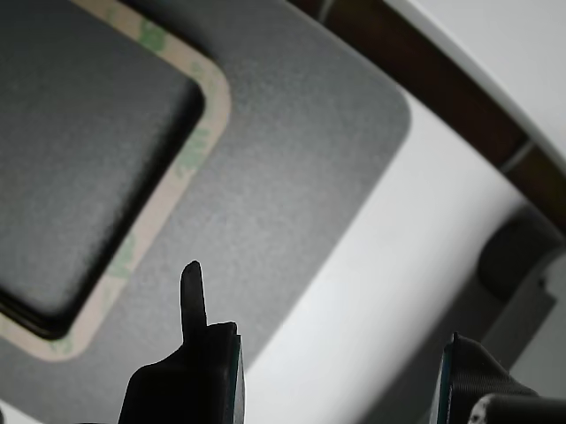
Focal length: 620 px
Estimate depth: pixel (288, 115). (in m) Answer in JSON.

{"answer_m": 0.276}

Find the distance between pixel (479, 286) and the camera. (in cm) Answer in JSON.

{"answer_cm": 33.3}

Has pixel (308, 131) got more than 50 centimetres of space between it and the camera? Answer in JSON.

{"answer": false}

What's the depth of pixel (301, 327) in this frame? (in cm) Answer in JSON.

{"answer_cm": 31.1}

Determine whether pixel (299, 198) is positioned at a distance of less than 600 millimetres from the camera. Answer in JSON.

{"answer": true}

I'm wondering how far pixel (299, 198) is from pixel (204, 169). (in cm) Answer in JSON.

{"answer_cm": 4.7}

